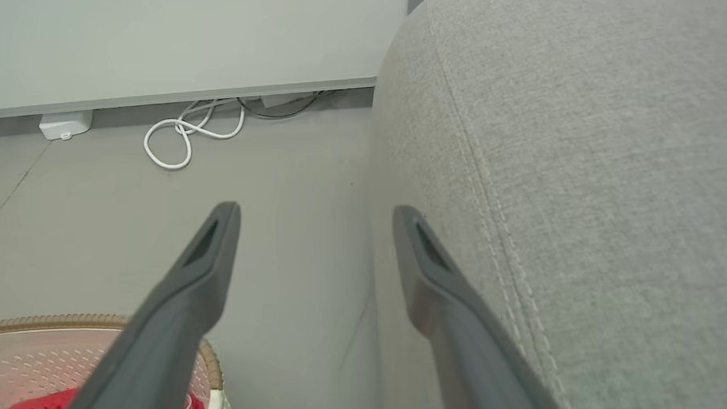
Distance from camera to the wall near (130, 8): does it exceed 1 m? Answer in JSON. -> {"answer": false}
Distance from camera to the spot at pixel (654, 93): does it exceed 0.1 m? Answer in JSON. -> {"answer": true}
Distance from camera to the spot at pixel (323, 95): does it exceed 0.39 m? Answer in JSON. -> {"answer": true}
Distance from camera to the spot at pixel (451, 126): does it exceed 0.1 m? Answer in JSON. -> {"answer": true}
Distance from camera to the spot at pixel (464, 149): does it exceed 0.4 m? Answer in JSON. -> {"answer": false}
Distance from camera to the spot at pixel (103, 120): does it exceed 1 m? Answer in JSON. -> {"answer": false}
